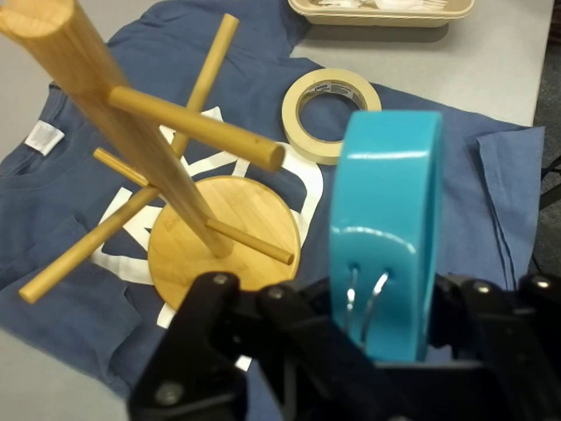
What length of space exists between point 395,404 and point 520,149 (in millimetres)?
468

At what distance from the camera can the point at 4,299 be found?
44.0cm

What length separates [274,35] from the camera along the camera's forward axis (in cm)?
53.8

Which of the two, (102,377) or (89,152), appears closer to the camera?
(102,377)

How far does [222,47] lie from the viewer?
246mm

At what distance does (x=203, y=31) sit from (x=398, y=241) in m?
0.502

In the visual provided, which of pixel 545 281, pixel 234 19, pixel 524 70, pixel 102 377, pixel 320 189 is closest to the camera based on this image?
pixel 545 281

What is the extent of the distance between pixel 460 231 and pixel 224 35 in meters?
0.333

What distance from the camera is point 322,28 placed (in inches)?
21.39

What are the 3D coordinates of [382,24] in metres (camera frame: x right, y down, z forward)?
(0.124, -0.226, 0.518)

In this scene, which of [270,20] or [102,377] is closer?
[102,377]

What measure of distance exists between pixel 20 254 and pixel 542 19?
2.233ft

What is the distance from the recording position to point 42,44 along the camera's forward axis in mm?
135

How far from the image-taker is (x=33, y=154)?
503 millimetres

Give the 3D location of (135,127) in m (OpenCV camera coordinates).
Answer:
(-0.063, -0.036, 0.189)

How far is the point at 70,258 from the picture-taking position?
216 mm

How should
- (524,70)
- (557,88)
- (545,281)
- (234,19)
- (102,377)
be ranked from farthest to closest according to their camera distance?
(557,88) → (524,70) → (102,377) → (234,19) → (545,281)

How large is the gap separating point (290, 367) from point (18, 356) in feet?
1.420

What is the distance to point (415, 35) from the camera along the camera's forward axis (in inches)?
21.13

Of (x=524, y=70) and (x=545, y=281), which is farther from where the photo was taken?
(x=524, y=70)

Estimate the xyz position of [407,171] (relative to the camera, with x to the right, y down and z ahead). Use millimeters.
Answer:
(36, -11, 121)

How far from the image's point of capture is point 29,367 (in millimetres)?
429

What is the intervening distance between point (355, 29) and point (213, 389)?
0.537 metres
